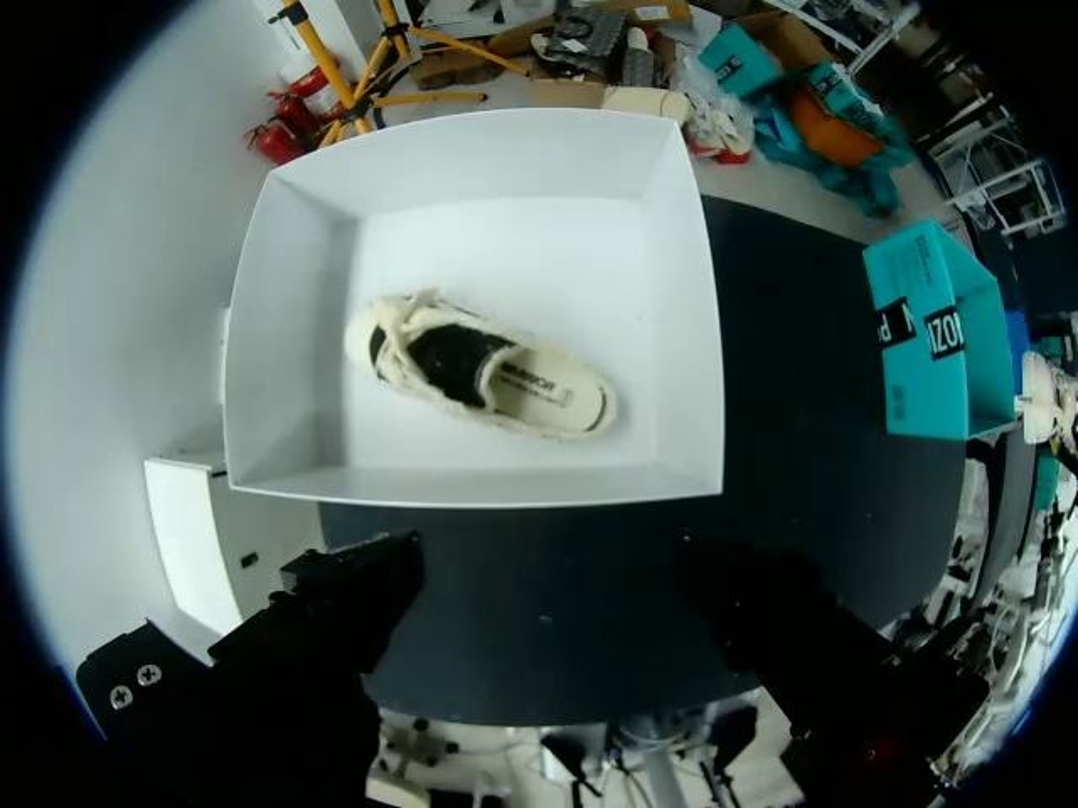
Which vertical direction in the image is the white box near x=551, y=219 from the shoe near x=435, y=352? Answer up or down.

Up

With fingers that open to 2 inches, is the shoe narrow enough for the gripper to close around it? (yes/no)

No

